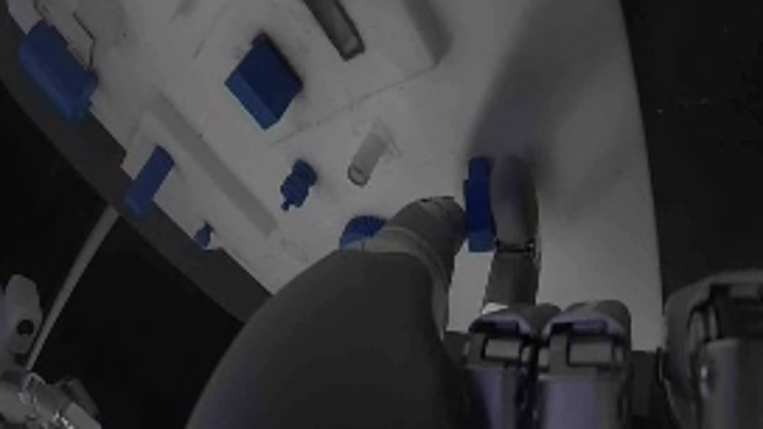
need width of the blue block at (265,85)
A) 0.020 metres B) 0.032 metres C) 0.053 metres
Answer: A
